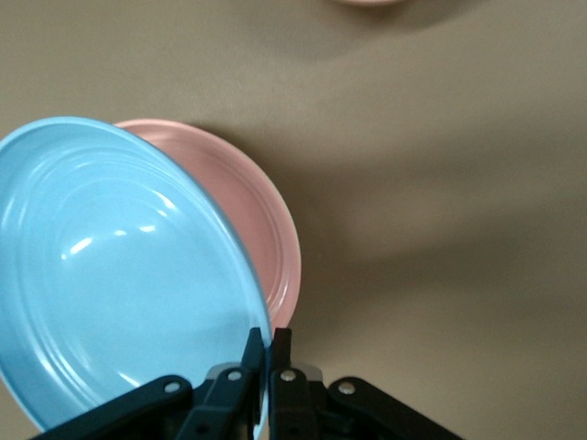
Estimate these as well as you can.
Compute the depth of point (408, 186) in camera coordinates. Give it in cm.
24.8 centimetres
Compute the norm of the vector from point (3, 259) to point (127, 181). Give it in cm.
7.6 centimetres
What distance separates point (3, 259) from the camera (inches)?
6.6 inches
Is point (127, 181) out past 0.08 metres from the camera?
Yes
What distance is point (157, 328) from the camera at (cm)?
16.9 centimetres
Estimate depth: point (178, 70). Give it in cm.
25.4 centimetres
